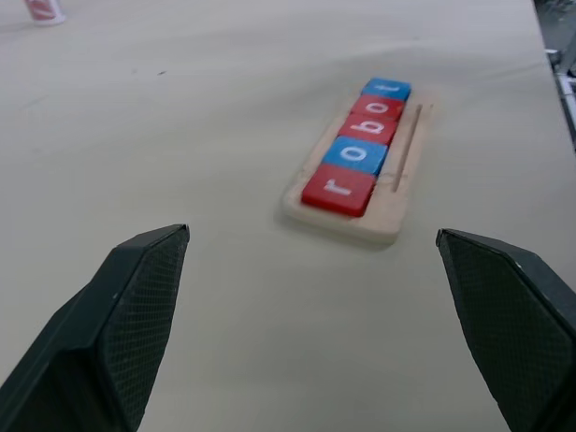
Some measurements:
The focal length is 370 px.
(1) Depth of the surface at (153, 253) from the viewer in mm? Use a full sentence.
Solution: The surface at (153, 253) has a depth from the camera of 77 millimetres.
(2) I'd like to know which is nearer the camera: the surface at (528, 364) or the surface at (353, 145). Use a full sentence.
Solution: Measured from the camera, the closer of the surface at (528, 364) and the surface at (353, 145) is the surface at (528, 364).
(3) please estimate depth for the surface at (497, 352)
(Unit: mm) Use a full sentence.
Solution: The image puts the surface at (497, 352) at a depth of 74 millimetres.
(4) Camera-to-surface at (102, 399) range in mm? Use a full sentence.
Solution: The distance from the camera to the surface at (102, 399) is 60 millimetres.
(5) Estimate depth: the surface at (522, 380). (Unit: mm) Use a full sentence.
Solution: The surface at (522, 380) lies at roughly 67 millimetres from the camera.
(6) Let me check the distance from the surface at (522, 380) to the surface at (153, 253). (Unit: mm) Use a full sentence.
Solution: From the surface at (522, 380) to the surface at (153, 253) it is 75 millimetres.
